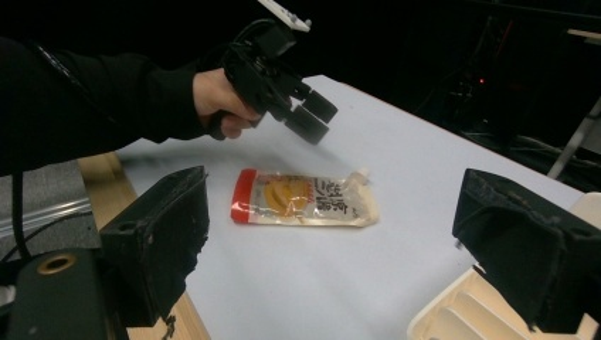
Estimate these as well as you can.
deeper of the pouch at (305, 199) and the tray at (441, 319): the pouch
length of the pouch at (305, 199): 7 in
